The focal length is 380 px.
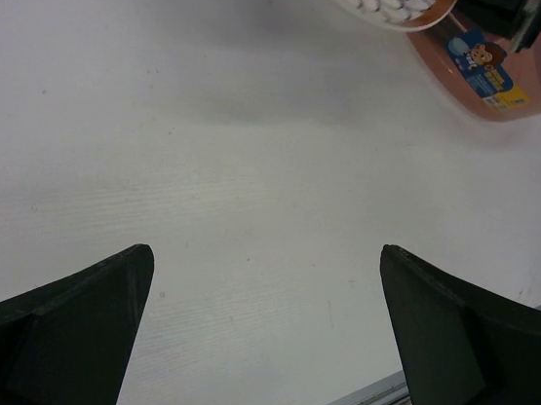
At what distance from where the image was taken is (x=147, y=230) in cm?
32.0

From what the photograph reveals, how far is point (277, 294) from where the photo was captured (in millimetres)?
369

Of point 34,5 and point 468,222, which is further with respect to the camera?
point 468,222

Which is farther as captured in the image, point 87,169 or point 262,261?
point 262,261

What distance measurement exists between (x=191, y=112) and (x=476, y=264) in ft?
1.423

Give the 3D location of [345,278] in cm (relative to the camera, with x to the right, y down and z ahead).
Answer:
(8.2, 8.3, 41.0)

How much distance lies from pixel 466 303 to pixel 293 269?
0.301 meters

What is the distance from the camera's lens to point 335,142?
432mm

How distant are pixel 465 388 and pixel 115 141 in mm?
308

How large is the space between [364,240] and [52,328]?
0.379m

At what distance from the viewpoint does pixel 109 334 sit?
0.371 feet

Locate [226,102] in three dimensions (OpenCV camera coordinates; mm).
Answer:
(-43, -97, 374)

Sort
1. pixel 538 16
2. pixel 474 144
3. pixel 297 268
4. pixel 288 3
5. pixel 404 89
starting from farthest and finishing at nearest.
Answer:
pixel 474 144
pixel 404 89
pixel 288 3
pixel 297 268
pixel 538 16

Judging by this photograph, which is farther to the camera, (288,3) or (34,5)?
(288,3)

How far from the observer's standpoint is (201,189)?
34.8cm

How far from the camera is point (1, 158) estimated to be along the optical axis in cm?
28.0

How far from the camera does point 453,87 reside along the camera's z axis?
1.749 feet

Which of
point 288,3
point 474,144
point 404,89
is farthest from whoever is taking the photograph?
point 474,144

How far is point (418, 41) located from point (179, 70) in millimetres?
346

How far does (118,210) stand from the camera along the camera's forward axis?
31.2 centimetres

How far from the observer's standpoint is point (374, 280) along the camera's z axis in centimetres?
43.0

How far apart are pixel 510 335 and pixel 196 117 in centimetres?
32.9

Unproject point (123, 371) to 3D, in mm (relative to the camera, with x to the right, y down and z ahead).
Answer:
(-48, 55, 124)
